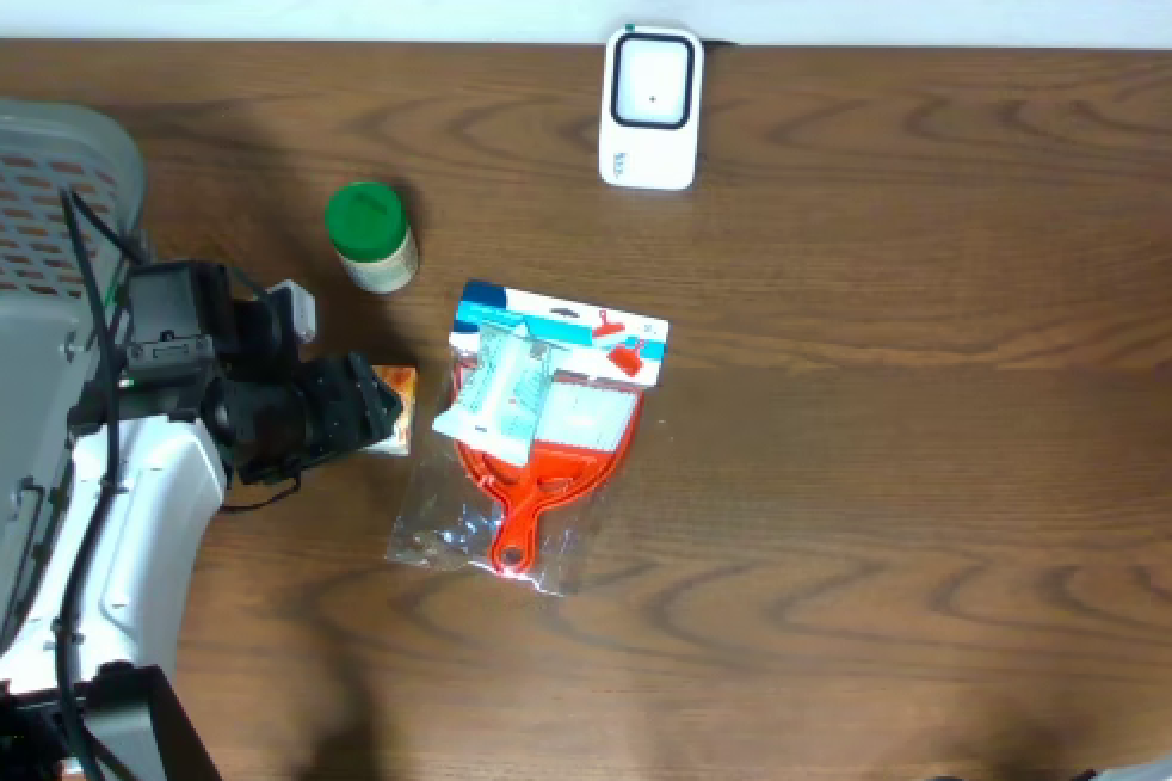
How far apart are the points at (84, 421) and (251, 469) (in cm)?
20.8
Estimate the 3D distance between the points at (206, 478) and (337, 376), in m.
0.19
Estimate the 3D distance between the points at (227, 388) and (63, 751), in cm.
22.6
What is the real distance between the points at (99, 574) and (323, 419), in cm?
28.4
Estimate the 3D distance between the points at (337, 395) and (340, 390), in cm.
0.4
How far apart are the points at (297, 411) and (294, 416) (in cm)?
0.5
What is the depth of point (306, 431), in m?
0.74
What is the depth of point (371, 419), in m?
0.77
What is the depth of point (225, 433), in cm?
60.6
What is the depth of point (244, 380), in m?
0.72
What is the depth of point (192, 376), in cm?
59.7
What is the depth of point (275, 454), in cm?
72.5
